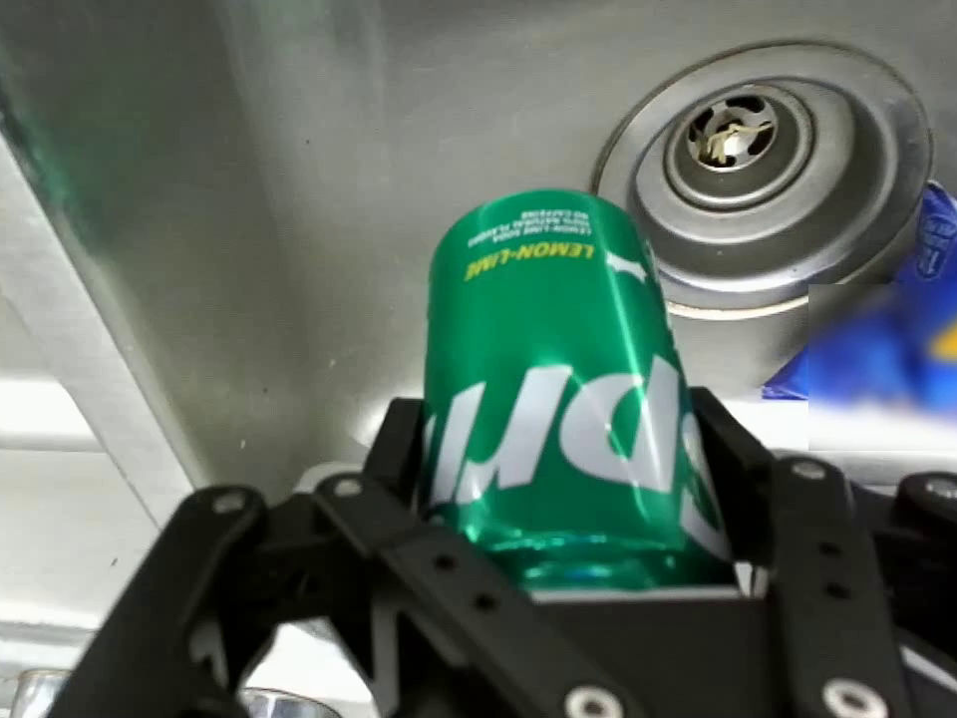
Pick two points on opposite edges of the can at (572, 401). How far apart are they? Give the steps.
True size ≈ 5.2 cm
Edge pixels: (424, 439), (682, 373)
Apparent size = √((682 − 424)² + (439 − 373)²) = 266 px
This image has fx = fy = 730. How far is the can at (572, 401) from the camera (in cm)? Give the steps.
Distance = focal length × true size / apparent size = 730 × 5.2 / 266 = 14.3 cm
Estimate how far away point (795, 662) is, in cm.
7.4
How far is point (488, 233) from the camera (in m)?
0.16
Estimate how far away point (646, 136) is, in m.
0.26
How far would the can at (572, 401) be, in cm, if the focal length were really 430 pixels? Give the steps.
Distance = focal length × true size / apparent size = 430 × 5.2 / 266 = 8.4 cm
